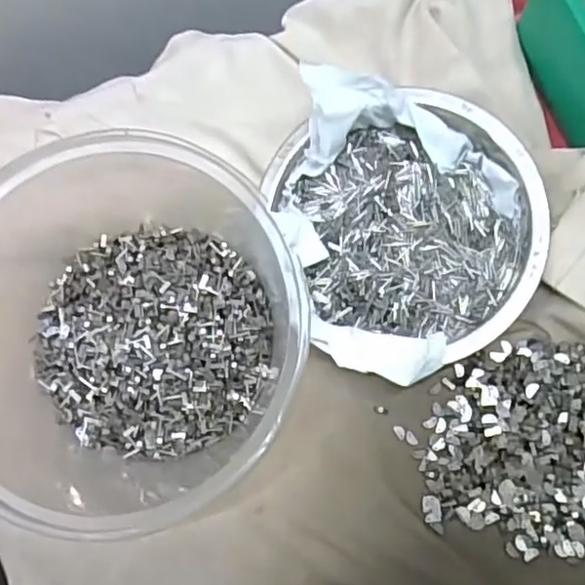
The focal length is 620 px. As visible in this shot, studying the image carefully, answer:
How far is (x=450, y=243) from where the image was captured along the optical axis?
280mm

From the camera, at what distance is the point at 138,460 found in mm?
273

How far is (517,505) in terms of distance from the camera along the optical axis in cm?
25.7

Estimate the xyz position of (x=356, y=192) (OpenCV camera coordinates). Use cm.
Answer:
(2.9, -4.6, 28.6)

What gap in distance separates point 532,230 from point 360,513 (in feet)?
0.459

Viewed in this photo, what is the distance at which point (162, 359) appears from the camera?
265 mm

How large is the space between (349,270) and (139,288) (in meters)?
0.093

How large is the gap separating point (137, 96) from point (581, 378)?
0.253 m

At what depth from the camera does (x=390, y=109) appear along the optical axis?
0.912ft

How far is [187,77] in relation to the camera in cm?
32.4

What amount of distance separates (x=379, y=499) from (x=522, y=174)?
0.151 metres

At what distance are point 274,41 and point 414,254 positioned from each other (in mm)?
134

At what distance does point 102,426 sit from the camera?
10.67 inches

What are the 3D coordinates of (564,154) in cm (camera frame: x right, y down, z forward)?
(12.1, -6.2, 27.8)

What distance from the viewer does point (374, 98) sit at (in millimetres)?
275

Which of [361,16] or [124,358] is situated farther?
[361,16]

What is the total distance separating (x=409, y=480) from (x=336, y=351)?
64 mm

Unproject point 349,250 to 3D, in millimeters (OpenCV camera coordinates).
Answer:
(26, -19, 283)

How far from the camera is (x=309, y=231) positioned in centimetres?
27.6

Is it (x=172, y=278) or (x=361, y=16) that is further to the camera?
(x=361, y=16)

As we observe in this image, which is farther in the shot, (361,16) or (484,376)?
(361,16)
